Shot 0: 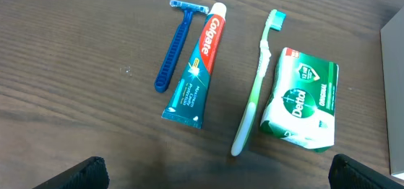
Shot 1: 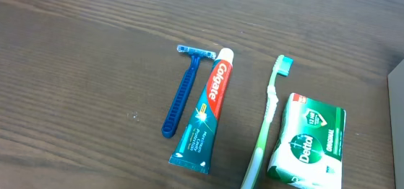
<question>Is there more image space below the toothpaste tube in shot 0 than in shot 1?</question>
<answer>yes</answer>
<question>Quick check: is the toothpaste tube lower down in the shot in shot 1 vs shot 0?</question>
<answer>yes</answer>
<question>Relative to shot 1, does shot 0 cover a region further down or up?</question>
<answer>down</answer>
